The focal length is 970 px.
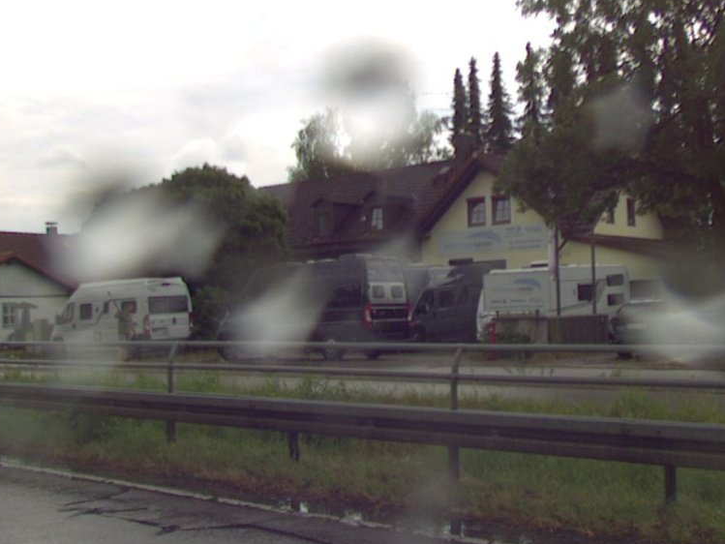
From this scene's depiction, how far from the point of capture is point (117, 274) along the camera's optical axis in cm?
3547

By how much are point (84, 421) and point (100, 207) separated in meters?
28.1

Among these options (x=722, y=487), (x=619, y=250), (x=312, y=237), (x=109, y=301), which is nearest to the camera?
(x=722, y=487)

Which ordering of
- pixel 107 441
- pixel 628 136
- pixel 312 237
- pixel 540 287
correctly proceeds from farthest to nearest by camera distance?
pixel 312 237, pixel 540 287, pixel 628 136, pixel 107 441

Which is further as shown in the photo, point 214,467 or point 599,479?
point 214,467

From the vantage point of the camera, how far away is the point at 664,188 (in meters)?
24.2

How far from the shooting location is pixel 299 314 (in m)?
27.0

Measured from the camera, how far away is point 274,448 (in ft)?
35.5

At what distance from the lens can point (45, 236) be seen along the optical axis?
6514 cm

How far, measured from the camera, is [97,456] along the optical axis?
417 inches

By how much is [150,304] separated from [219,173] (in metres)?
8.18

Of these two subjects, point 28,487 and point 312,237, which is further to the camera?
point 312,237

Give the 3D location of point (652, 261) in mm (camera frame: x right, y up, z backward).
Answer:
(10150, 337, -34156)

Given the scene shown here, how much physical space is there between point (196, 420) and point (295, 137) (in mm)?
62721

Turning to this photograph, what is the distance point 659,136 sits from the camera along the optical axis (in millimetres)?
21852

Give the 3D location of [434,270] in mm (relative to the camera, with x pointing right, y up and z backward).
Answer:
(2421, 30, -32978)

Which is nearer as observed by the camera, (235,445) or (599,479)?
(599,479)

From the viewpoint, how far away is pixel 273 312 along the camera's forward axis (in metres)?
28.5

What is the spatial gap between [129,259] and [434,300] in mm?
11539

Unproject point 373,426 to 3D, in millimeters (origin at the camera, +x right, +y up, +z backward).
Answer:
(94, -1352, -8626)

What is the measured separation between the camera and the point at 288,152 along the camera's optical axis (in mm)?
74222

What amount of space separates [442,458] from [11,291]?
4196 centimetres

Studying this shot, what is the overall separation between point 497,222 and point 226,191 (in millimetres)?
10664
